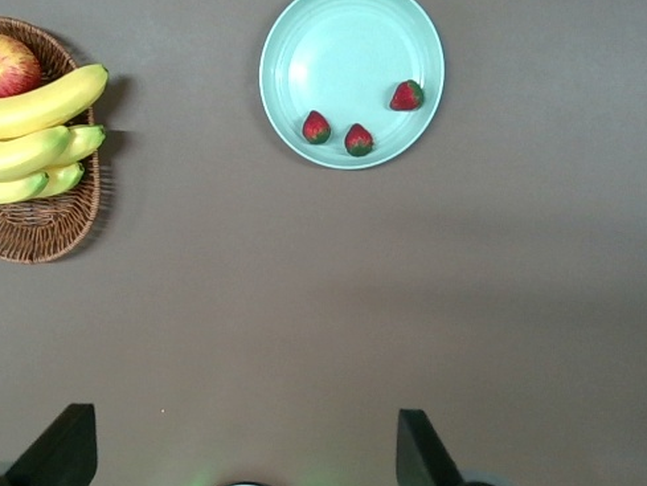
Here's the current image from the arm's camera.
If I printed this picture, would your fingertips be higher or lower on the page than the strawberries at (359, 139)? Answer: Lower
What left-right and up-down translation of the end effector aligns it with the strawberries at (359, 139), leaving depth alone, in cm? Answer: Right: 9.7 cm; up: 14.1 cm
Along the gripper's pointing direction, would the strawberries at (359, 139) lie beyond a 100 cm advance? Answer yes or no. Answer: No
